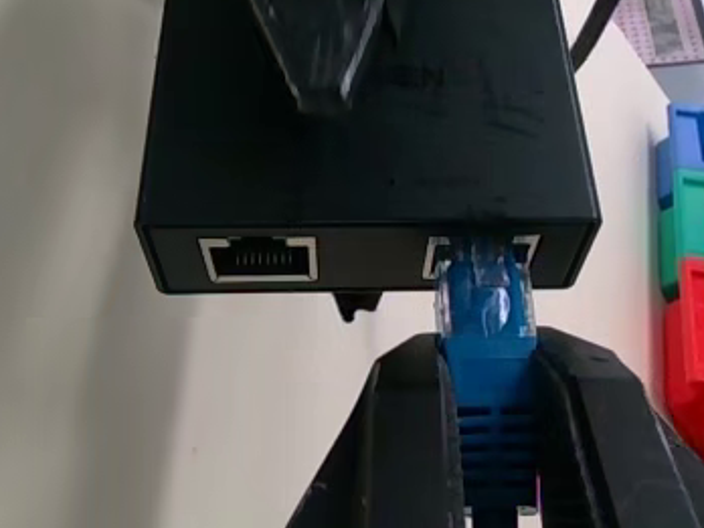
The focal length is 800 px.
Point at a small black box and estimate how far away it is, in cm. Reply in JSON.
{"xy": [462, 138], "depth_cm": 11.9}
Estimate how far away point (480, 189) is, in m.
0.115
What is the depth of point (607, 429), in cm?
7.3
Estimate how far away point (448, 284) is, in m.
0.104
